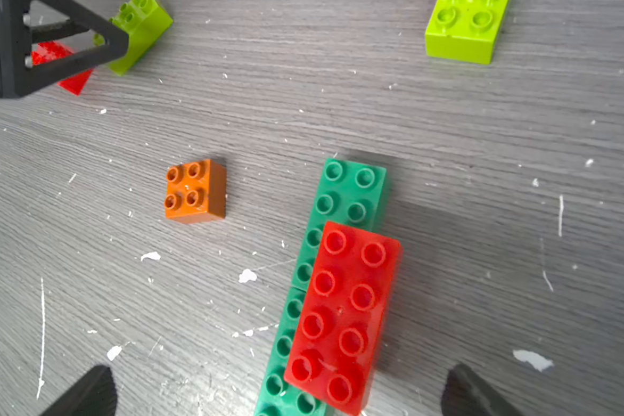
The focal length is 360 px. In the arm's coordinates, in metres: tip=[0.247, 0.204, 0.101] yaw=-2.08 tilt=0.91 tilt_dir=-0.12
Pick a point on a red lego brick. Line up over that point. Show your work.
Red lego brick: pixel (334, 353)
Going straight down, the gripper lands at: (346, 363)
Gap right in the image ≈ -0.006 m
Gap up in the image ≈ 0.004 m
Image right, in the arm's axes = (cos(yaw), sin(yaw)) = (cos(-2.08), sin(-2.08)) = (-0.487, -0.873)
Image up, in the arm's axes = (-sin(yaw), cos(yaw)) = (0.873, -0.487)
Move = gap right × image right + gap up × image up = -0.006 × (-0.487, -0.873) + 0.004 × (0.873, -0.487) = (0.006, 0.003) m
Goal = tip + move = (0.247, 0.204) + (0.006, 0.003) = (0.253, 0.207) m
Length of the move = √(0.006² + 0.003²) = 0.007 m
Lined up already (within 0.02 m)? 0.007 < 0.02, so yes
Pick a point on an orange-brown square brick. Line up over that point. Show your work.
Orange-brown square brick: pixel (195, 182)
Going straight down, the gripper lands at: (346, 363)
Gap right in the image ≈ -0.094 m
Gap up in the image ≈ 0.088 m
Image right, in the arm's axes = (cos(yaw), sin(yaw)) = (cos(-2.08), sin(-2.08)) = (-0.487, -0.873)
Image up, in the arm's axes = (-sin(yaw), cos(yaw)) = (0.873, -0.487)
Move = gap right × image right + gap up × image up = -0.094 × (-0.487, -0.873) + 0.088 × (0.873, -0.487) = (0.123, 0.039) m
Goal = tip + move = (0.247, 0.204) + (0.123, 0.039) = (0.370, 0.243) m
Length of the move = √(0.123² + 0.039²) = 0.129 m
Lined up already (within 0.02 m)? 0.129 ≥ 0.02, so no
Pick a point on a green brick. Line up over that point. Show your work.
Green brick: pixel (469, 13)
Going straight down, the gripper lands at: (346, 363)
Gap right in the image ≈ 0.065 m
Gap up in the image ≈ 0.144 m
Image right, in the arm's axes = (cos(yaw), sin(yaw)) = (cos(-2.08), sin(-2.08)) = (-0.487, -0.873)
Image up, in the arm's axes = (-sin(yaw), cos(yaw)) = (0.873, -0.487)
Move = gap right × image right + gap up × image up = 0.065 × (-0.487, -0.873) + 0.144 × (0.873, -0.487) = (0.094, -0.127) m
Goal = tip + move = (0.247, 0.204) + (0.094, -0.127) = (0.341, 0.077) m
Length of the move = √(0.094² + (-0.127)²) = 0.158 m
Lined up already (within 0.02 m)? 0.158 ≥ 0.02, so no
